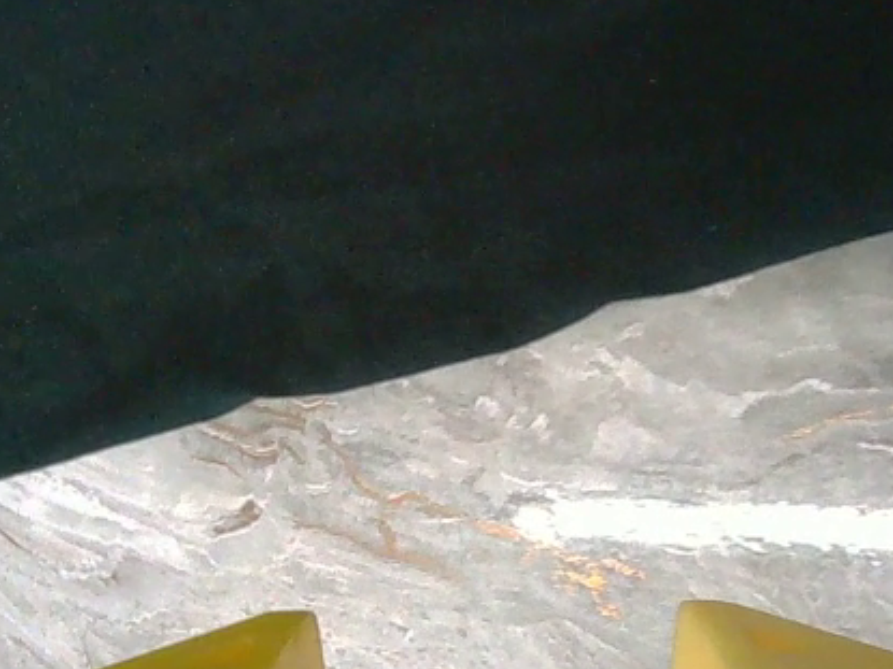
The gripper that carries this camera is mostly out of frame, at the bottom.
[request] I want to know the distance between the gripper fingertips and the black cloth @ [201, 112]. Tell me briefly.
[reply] 12.8 cm from the fingertips.
